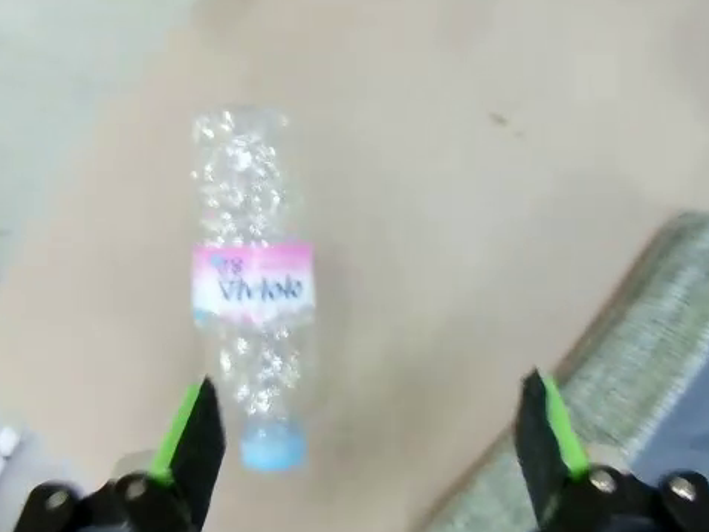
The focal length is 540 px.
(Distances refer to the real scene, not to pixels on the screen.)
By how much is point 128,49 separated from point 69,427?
1095mm

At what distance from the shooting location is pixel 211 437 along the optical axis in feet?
0.420

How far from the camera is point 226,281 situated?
0.737 ft

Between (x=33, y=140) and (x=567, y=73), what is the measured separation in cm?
129.3

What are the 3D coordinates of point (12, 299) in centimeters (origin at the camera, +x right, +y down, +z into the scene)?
(-20.7, 2.2, 28.2)

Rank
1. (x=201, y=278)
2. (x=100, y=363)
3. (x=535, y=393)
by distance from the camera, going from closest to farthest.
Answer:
(x=535, y=393)
(x=201, y=278)
(x=100, y=363)

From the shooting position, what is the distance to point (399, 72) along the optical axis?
0.266 metres

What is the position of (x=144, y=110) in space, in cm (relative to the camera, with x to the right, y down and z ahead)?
(-11.4, -8.4, 27.0)

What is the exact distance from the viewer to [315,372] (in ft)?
0.917

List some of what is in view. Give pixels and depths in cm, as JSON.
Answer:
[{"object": "bottle", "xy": [253, 315], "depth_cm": 22.7}]

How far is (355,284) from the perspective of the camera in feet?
0.903

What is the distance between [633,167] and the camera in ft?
0.875

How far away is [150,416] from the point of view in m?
0.285

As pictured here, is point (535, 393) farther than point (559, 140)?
No

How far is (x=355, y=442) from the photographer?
28.3 cm

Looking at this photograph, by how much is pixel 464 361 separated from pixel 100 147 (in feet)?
0.756

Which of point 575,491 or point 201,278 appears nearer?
point 575,491

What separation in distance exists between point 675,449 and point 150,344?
0.314 m
